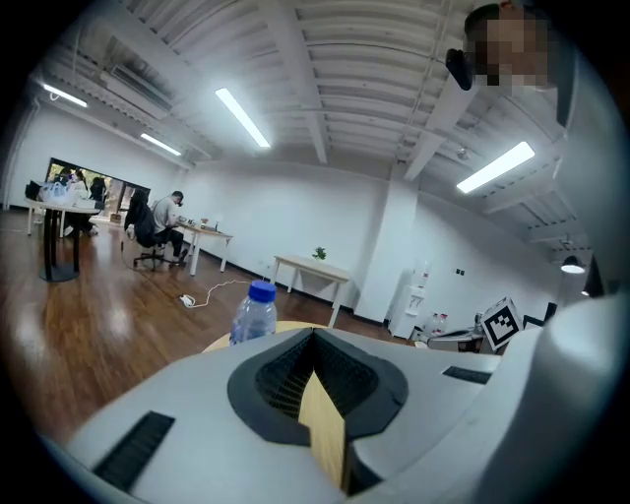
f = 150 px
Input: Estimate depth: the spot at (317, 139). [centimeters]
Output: 193.1 cm
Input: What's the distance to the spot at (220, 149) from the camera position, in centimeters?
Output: 322.3 cm
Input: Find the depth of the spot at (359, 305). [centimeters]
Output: 232.5 cm
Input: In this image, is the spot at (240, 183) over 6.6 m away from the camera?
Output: nope
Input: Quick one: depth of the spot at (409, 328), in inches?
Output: 76.3 in
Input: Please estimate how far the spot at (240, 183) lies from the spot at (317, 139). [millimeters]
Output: 2013 mm
